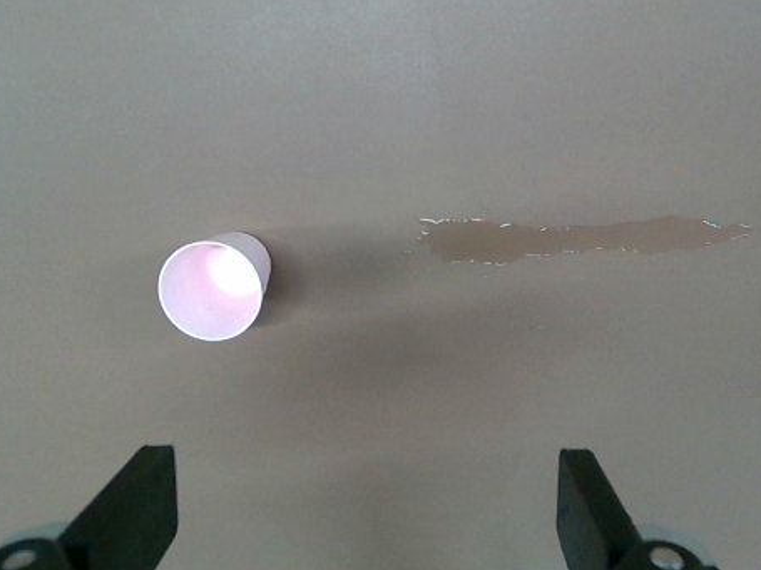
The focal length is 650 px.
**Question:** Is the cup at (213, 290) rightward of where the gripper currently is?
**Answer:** No

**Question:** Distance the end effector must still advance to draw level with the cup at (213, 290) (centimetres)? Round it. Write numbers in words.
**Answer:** Thirty-seven centimetres

